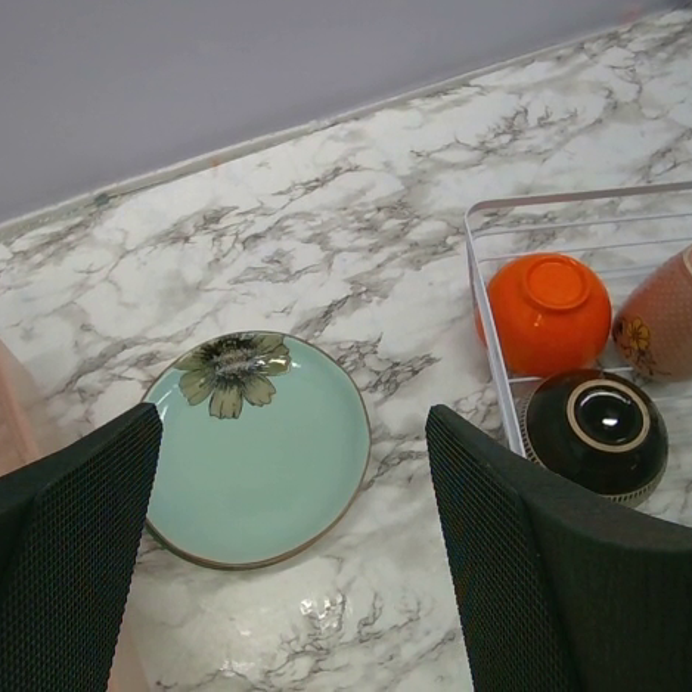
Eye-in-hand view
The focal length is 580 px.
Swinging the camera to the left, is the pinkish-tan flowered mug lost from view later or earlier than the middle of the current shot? Earlier
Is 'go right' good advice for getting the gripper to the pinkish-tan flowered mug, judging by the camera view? Yes
